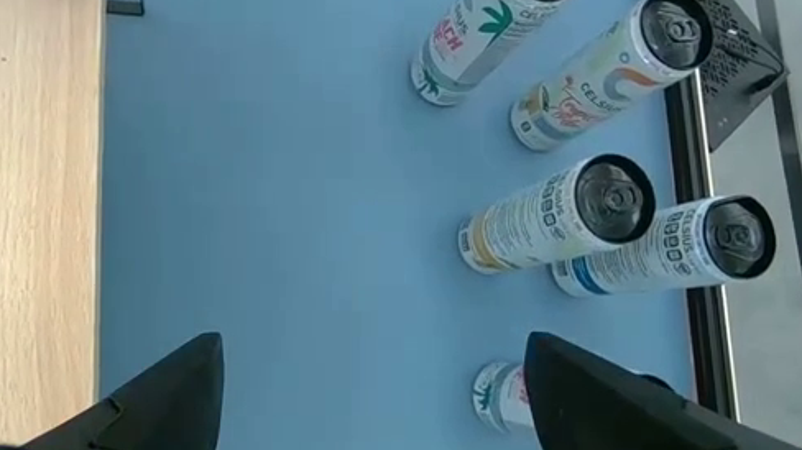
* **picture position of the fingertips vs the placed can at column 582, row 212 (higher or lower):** Lower
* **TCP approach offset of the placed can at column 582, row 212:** 20.2cm
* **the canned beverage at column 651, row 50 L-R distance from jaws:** Right by 18.8cm
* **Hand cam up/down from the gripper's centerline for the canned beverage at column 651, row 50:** Up
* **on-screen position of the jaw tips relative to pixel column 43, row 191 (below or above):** Below
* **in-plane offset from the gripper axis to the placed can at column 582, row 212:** Right by 13.3cm, down by 2.3cm
